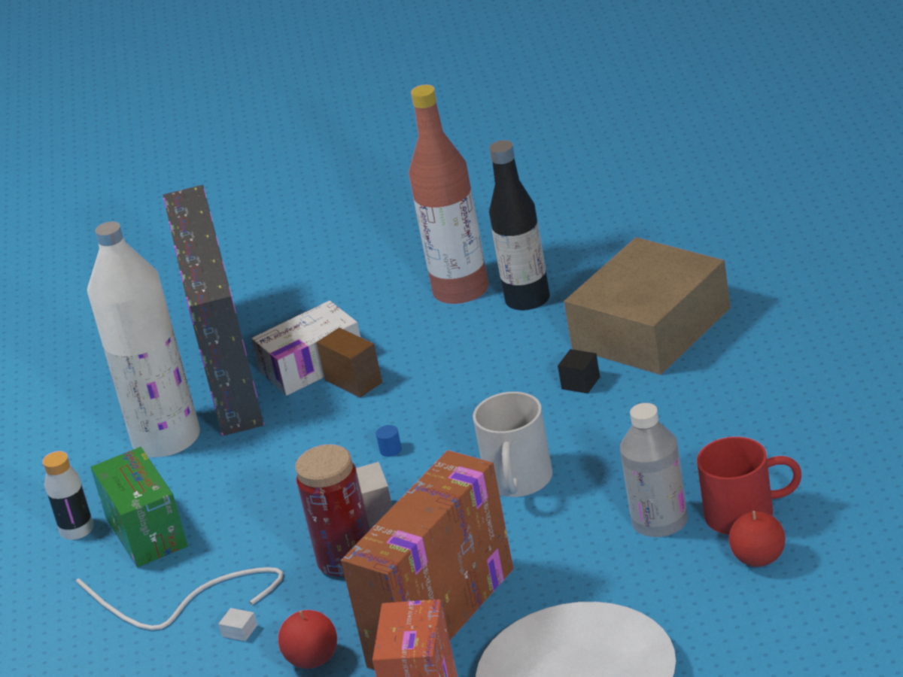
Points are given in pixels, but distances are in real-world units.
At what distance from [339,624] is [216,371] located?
1.424ft

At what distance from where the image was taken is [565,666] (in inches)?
106.49

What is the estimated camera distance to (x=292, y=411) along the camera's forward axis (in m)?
3.190

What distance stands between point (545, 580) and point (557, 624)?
9.6cm

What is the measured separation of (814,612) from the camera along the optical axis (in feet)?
8.914

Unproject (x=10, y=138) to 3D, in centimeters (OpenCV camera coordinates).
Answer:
(-68.5, -31.1, 393.0)

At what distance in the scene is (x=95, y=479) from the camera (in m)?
3.023

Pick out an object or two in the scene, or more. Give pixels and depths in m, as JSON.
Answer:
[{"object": "cylinder", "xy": [388, 441], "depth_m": 3.063}, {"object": "block", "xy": [349, 362], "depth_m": 3.163}]

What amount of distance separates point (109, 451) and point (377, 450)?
352 millimetres

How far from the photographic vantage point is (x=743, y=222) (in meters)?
3.386

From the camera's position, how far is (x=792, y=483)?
285.4cm

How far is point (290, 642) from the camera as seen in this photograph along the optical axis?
2.743 meters

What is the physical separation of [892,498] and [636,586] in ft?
1.028

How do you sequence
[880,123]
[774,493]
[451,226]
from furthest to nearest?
[880,123]
[451,226]
[774,493]

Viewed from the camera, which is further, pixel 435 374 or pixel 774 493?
pixel 435 374

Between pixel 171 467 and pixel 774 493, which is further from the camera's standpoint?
pixel 171 467

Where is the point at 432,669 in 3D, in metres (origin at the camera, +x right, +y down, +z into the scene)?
(-0.019, 0.328, 2.507)

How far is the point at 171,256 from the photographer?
3556 millimetres
